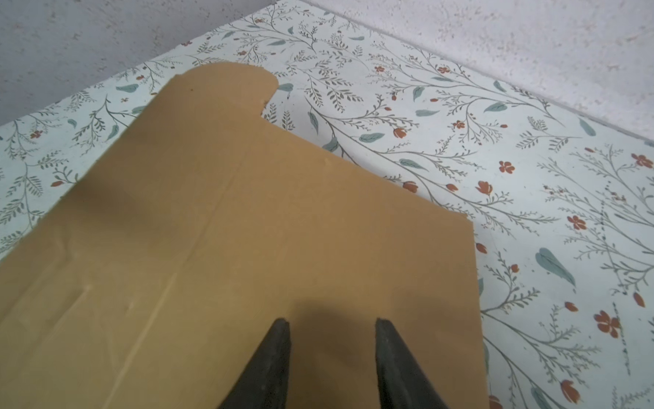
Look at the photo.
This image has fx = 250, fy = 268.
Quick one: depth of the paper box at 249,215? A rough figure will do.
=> about 12cm
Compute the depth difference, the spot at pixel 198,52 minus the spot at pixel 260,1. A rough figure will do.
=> about -13cm
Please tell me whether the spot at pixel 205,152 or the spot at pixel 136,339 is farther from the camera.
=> the spot at pixel 205,152
